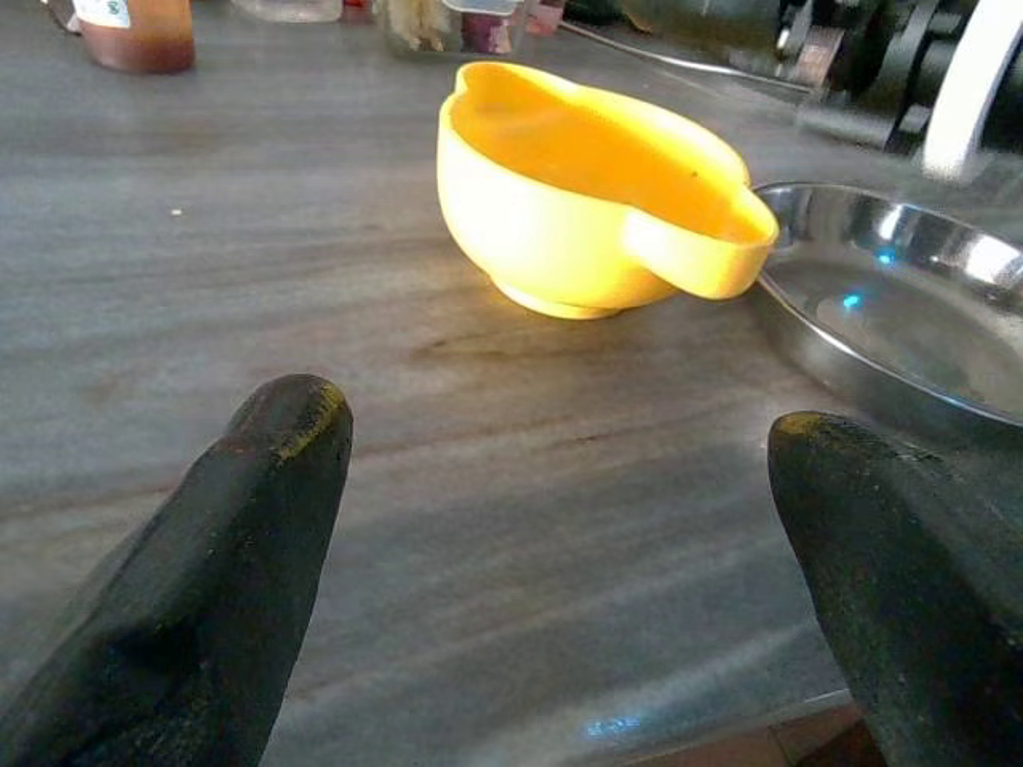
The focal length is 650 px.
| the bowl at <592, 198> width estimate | 10.2 cm |
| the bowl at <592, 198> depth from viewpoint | 17.4 cm |
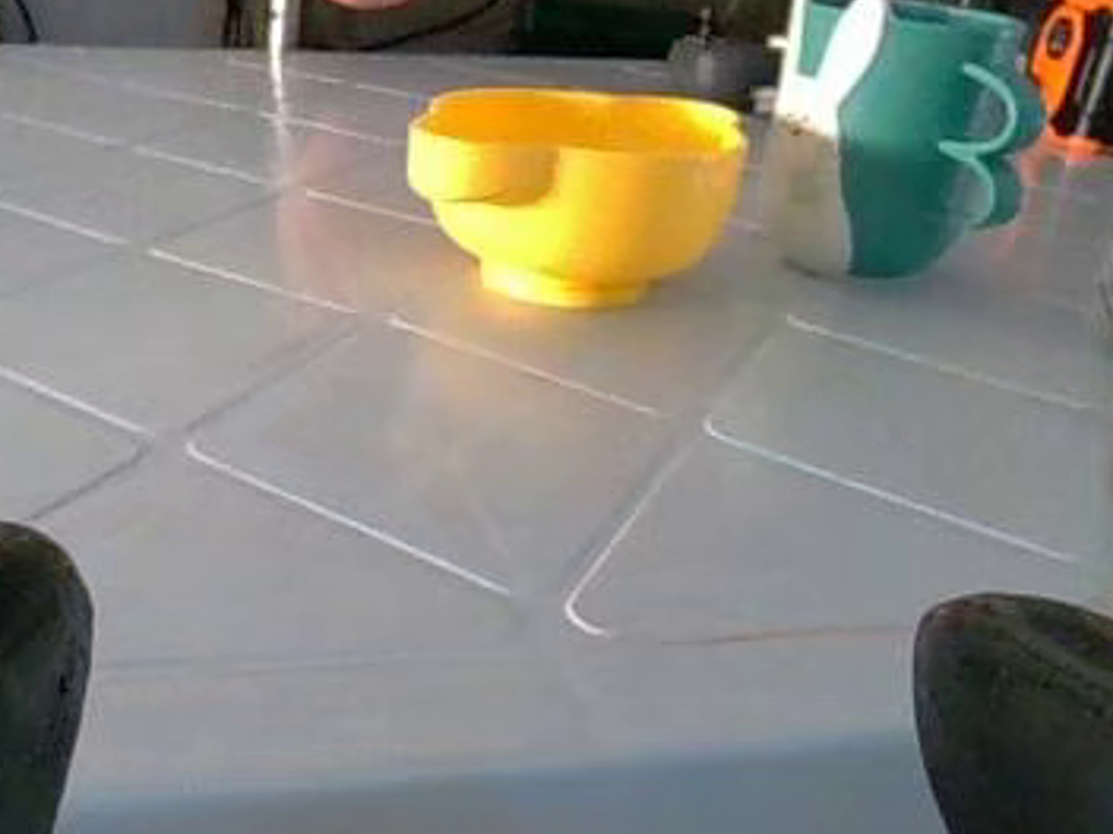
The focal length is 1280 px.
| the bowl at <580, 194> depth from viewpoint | 38.5 cm |
